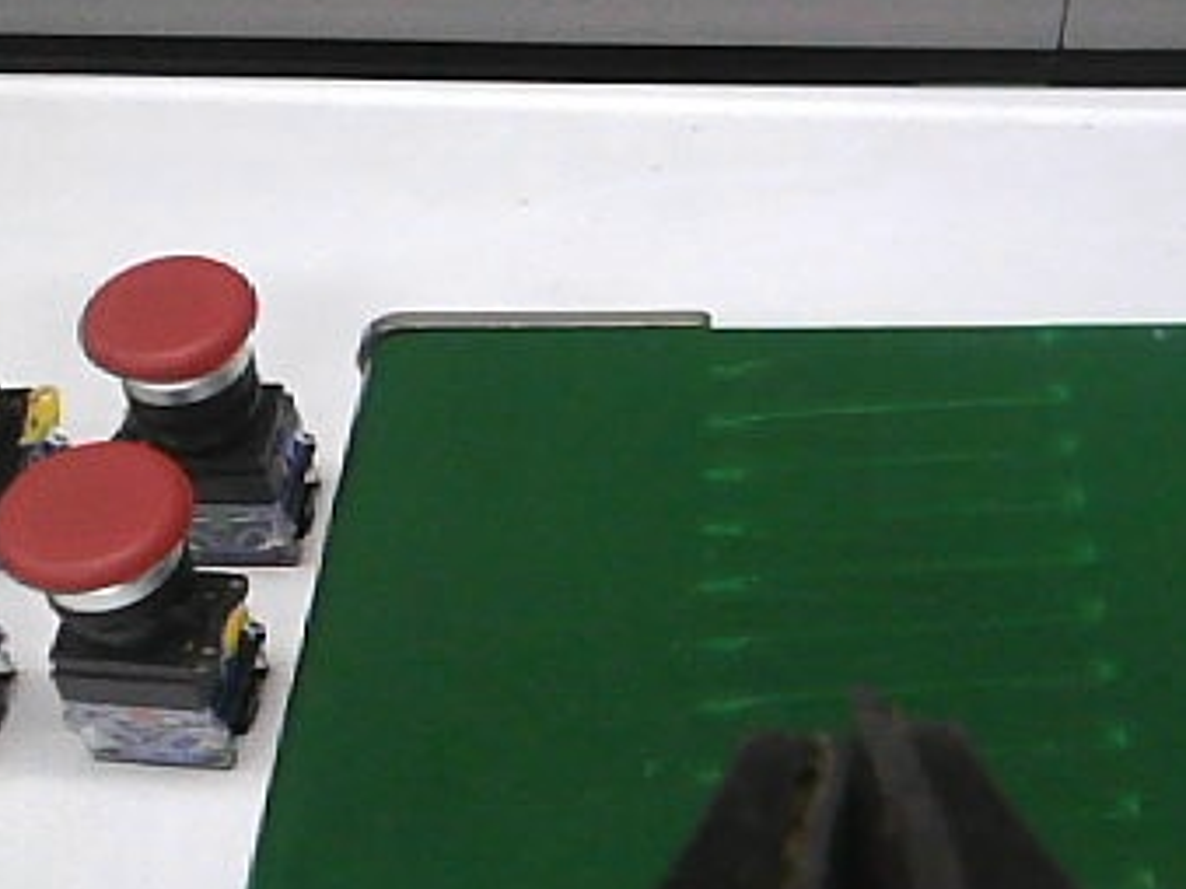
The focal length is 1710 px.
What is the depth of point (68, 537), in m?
0.34
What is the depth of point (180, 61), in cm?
57.1
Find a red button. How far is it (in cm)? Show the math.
Location: (173, 316)
Endpoints: (82, 320), (253, 320)
Apparent size = 253 - 82 = 171 px
Actual size ≈ 3.7 cm
Depth = focal length × actual size / apparent size = 1710 × 3.7 / 171 = 37.0 cm
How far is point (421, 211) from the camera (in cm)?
52.2
